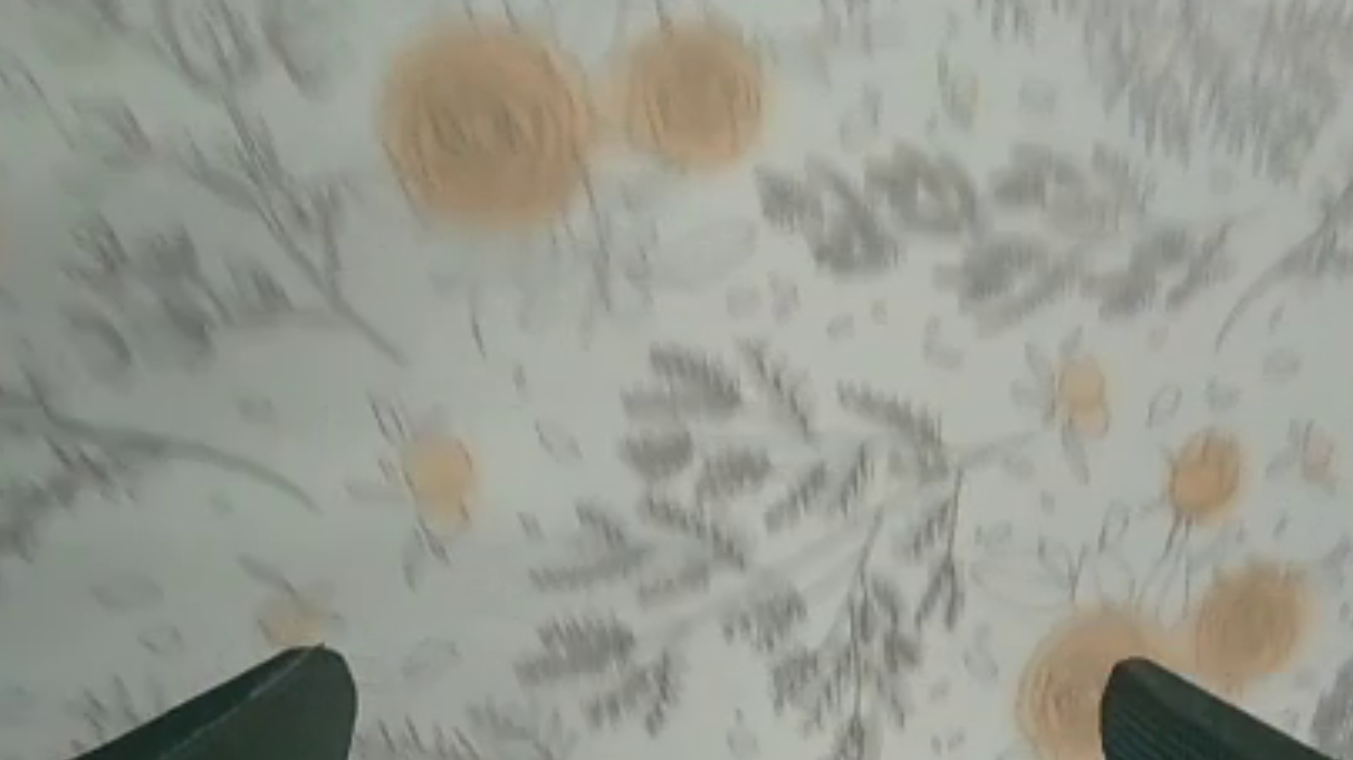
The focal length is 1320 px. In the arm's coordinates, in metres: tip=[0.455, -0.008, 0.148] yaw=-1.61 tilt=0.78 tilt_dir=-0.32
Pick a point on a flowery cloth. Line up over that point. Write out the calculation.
Flowery cloth: at (18, 380)
Where the gripper would land: (566, 533)
Gap right in the image ≈ -0.100 m
Gap up in the image ≈ 0.032 m
Image right, in the arm's axes = (cos(yaw), sin(yaw)) = (cos(-1.61), sin(-1.61)) = (-0.039, -0.999)
Image up, in the arm's axes = (-sin(yaw), cos(yaw)) = (0.999, -0.039)
Move = gap right · image right + gap up · image up = -0.100 · (-0.039, -0.999) + 0.032 · (0.999, -0.039) = (0.036, 0.099) m
New position = tip + move = (0.455, -0.008) + (0.036, 0.099) = (0.491, 0.091) m
Distance to move = √(0.036² + 0.099²) = 0.105 m
Already lined up (within 0.02 m)? 0.105 ≥ 0.02, so no
